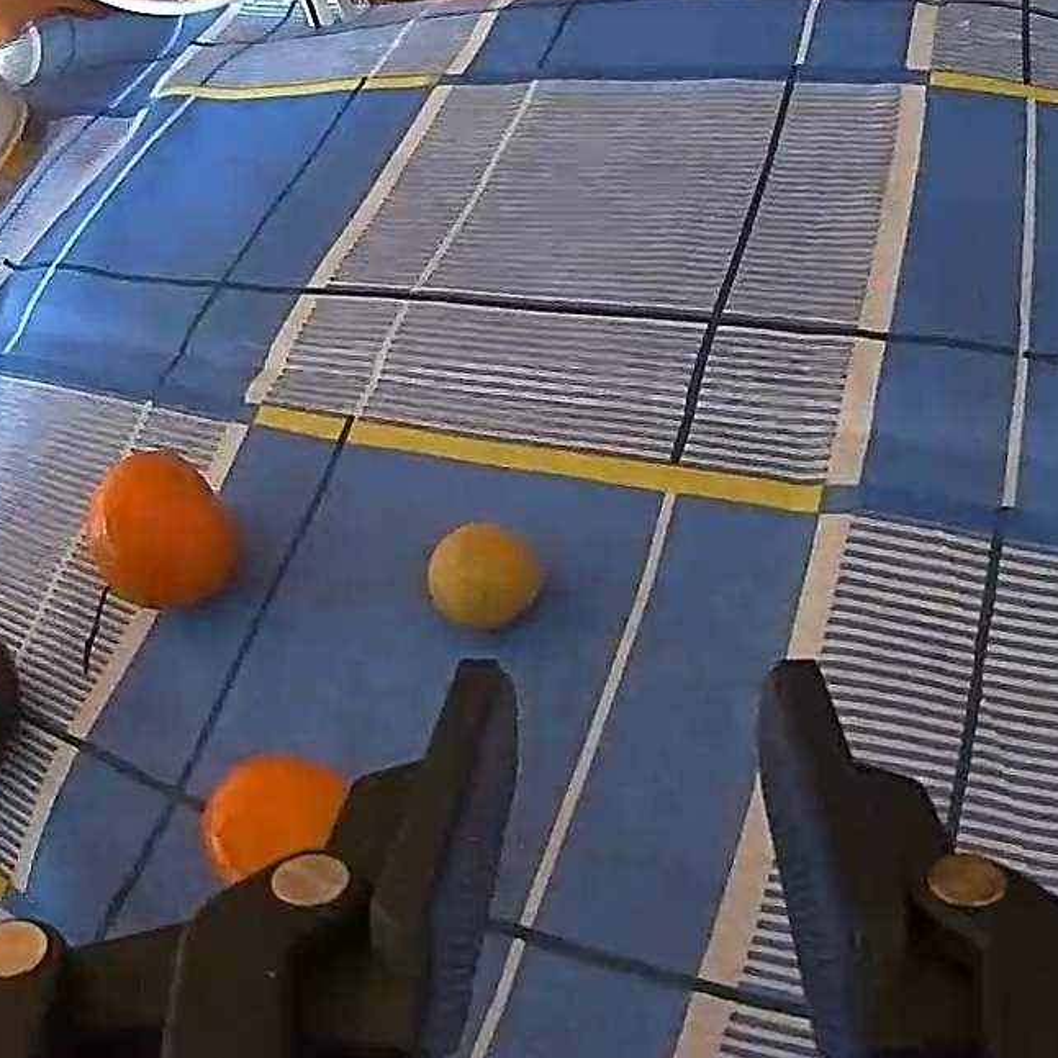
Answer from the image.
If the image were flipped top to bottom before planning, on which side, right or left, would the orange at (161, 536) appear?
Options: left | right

left

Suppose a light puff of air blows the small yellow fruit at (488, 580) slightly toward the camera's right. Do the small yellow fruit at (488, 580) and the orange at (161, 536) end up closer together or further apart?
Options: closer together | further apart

further apart

